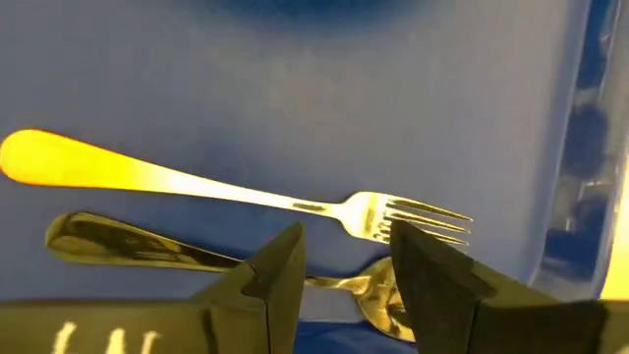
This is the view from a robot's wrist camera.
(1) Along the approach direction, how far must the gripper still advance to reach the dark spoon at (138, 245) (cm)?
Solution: 0.7cm
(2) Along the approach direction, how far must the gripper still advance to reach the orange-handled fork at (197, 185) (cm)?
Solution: 2.0cm
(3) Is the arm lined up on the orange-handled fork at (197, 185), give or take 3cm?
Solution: No
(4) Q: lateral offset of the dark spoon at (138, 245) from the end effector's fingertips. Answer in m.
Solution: 0.077m to the left
